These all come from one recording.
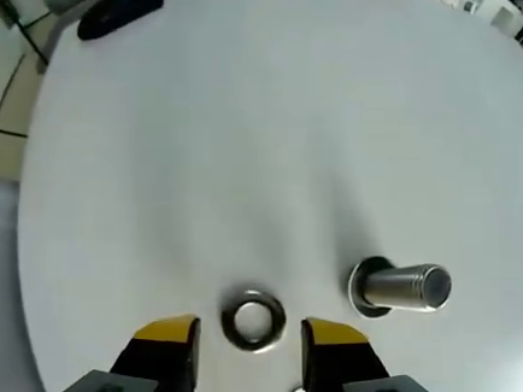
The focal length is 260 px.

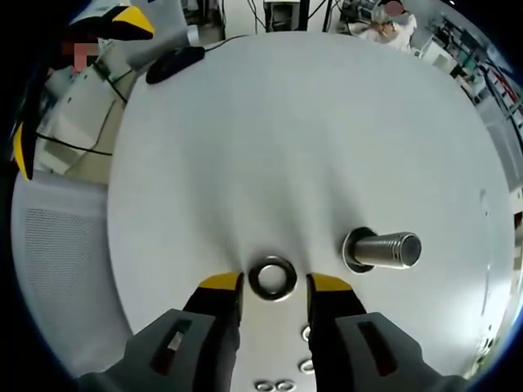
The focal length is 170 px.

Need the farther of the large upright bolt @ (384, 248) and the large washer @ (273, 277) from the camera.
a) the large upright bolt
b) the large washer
b
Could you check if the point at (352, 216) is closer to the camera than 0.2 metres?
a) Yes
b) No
a
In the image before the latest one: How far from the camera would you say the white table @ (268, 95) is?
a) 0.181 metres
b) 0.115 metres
a
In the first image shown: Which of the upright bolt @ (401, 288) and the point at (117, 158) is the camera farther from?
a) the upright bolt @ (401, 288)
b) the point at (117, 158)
b
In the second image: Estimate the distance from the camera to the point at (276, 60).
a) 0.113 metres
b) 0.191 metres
b
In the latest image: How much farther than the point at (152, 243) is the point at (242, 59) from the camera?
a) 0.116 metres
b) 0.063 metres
b
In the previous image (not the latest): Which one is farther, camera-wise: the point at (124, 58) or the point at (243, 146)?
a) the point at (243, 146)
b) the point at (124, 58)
b
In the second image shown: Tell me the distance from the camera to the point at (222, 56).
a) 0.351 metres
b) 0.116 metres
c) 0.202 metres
c
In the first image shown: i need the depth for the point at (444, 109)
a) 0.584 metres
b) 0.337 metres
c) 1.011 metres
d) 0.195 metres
d
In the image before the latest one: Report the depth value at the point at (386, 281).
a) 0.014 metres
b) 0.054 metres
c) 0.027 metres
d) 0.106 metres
d
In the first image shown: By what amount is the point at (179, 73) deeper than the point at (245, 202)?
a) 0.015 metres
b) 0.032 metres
b
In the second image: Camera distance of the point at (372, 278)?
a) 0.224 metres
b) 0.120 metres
b
